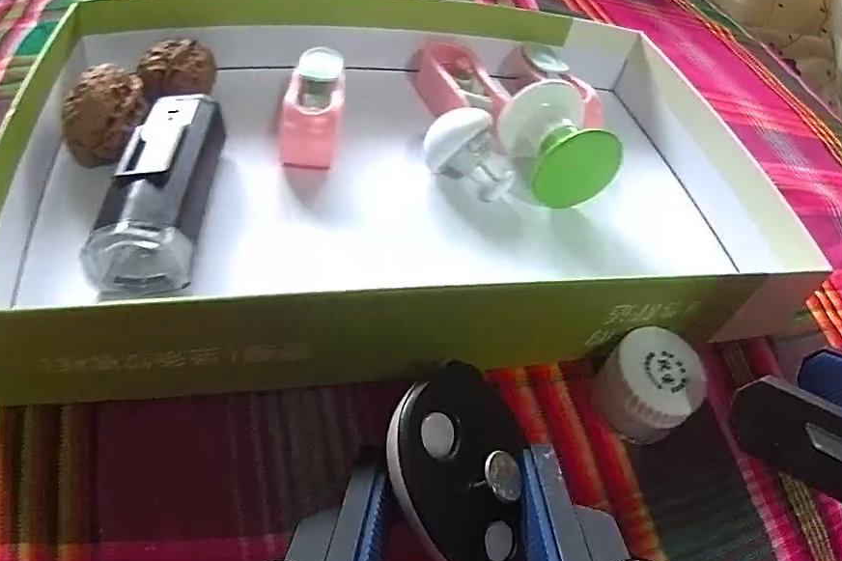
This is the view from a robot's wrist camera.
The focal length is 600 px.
- Imagine walking toward the camera from a point far beyond both objects along its line of sight. Which would you reach second, the black oval disc or the white mushroom-shaped plug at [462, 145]?
- The black oval disc.
- A list sorted from nearest to farthest from the camera puts the black oval disc before the white mushroom-shaped plug. Is that order correct or wrong?
- Correct.
